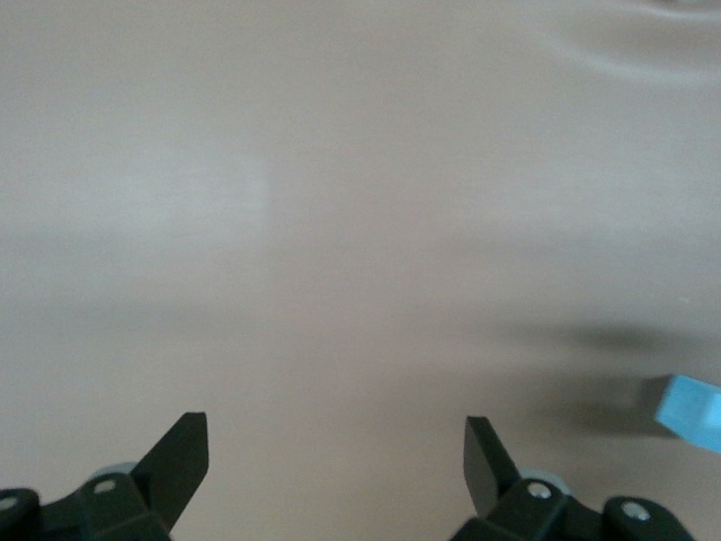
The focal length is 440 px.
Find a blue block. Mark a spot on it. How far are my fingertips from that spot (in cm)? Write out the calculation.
Where the fingertips would meet: pixel (336, 440), depth ~ 16.4 cm
Blue block: pixel (690, 410), depth ~ 45.7 cm
Forward = object depth - fingertip depth = 45.7 - 16.4 = 29.3 cm
Right of the fingertips ~ 35.5 cm
Down from the fingertips ~ 8.1 cm
Total distance = sqrt(forward**2 + right**2 + down**2) = sqrt(29.3**2 + 35.5**2 + 8.1**2) = 46.7 cm
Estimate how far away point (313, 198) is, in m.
0.487
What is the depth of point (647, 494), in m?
0.508
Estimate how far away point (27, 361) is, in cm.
52.0
